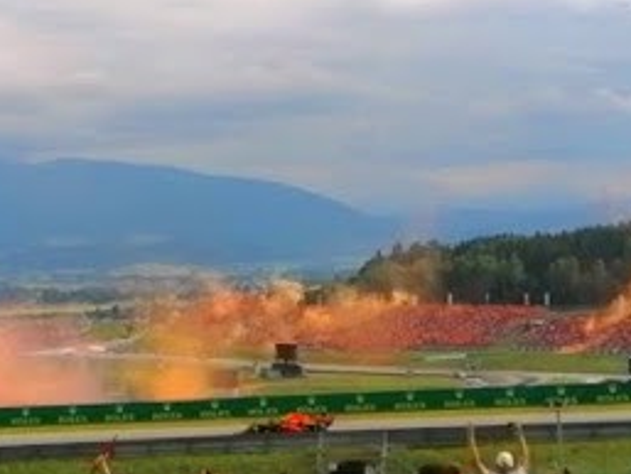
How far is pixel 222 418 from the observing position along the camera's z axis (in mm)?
65034

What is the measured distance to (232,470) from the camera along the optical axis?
49698mm

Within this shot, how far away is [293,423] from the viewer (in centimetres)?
5578

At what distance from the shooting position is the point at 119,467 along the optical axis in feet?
166

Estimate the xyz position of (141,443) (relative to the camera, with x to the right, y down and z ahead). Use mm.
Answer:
(-5615, 6663, 53918)

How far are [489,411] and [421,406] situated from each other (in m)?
3.19

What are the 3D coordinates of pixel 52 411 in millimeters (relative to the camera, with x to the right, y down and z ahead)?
(-10192, 6783, 64649)

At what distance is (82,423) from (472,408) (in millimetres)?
14860

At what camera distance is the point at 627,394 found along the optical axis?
65488 mm

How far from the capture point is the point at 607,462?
5008 cm

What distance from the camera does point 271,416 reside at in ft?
213

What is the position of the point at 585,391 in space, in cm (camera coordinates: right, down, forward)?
(1043, 602, 6655)

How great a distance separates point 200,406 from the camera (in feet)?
213

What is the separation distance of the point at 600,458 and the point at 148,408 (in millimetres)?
19990

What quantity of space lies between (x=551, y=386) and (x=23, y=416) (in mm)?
20700

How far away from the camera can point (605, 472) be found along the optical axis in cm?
4819
